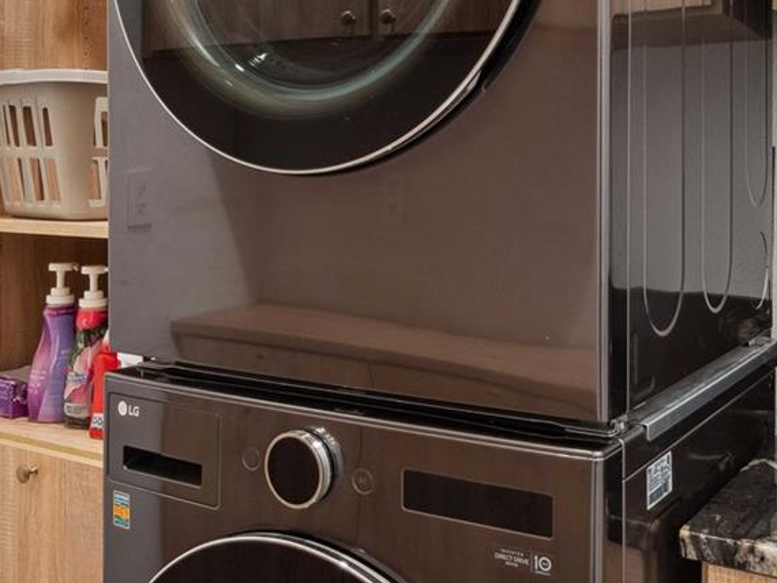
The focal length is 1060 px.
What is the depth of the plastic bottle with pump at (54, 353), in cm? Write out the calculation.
Opposite edges: (64, 263), (43, 423)
Physical size ≈ 29.5 cm
Size in the image = √((64 − 43)² + (423 − 263)²) = 161 px
Depth = focal length × physical size / size in the image = 1060 × 29.5 / 161 = 194.2 cm
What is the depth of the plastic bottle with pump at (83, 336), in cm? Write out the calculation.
Opposite edges: (98, 265), (77, 426)
Physical size ≈ 28.8 cm
Size in the image = √((98 − 77)² + (426 − 265)²) = 162 px
Depth = focal length × physical size / size in the image = 1060 × 28.8 / 162 = 188.4 cm
